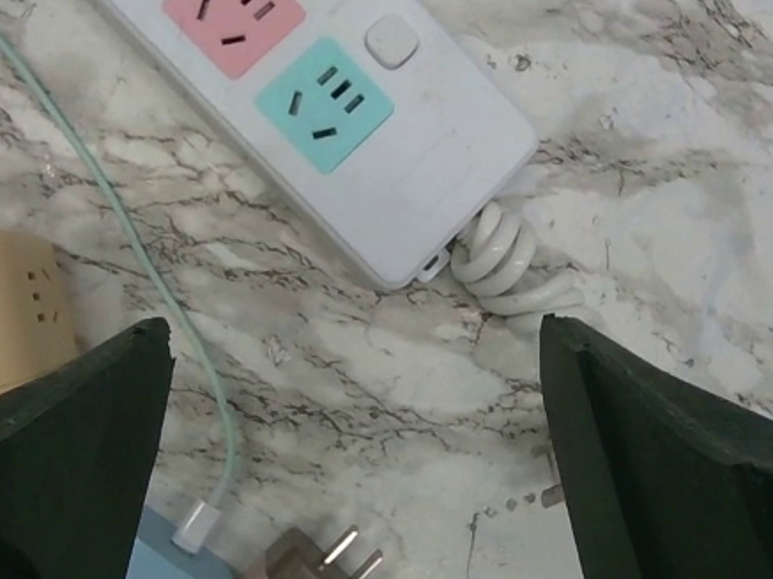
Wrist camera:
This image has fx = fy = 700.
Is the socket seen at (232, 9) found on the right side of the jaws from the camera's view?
no
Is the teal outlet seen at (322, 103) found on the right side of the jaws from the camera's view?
no
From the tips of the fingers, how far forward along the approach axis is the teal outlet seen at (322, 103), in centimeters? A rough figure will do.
10 centimeters
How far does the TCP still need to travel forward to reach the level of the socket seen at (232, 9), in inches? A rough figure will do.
5 inches
